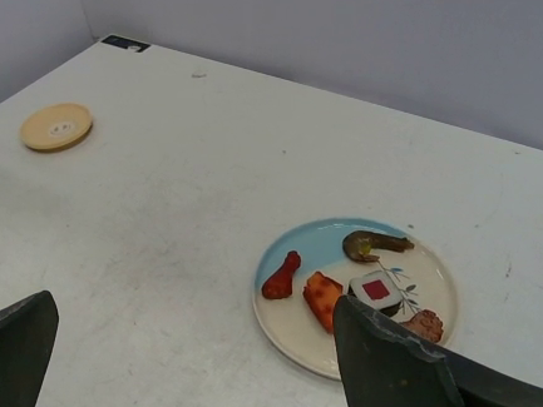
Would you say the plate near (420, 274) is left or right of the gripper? right
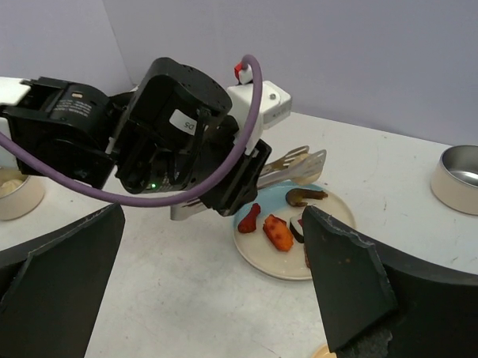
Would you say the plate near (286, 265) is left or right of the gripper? right
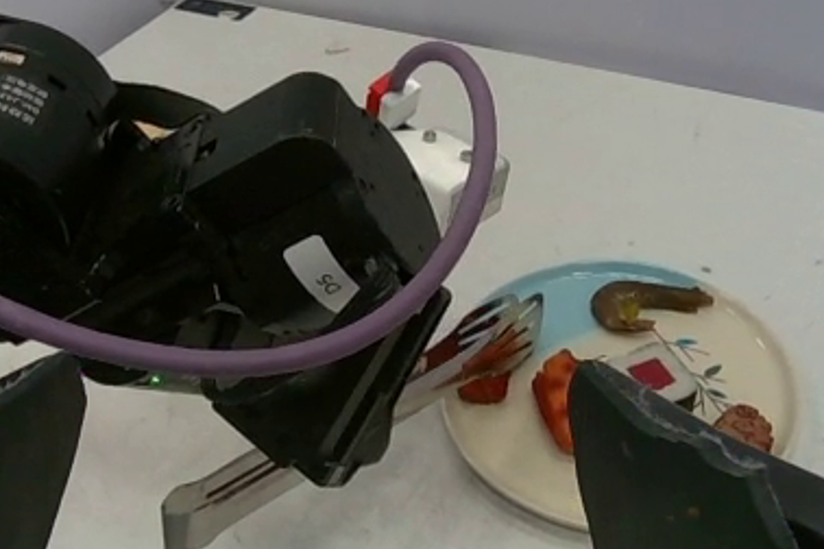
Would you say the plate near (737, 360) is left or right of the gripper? right
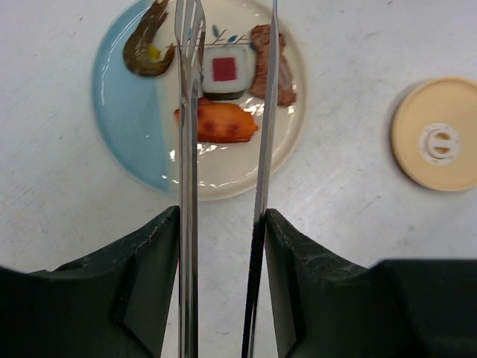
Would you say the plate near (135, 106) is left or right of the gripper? left
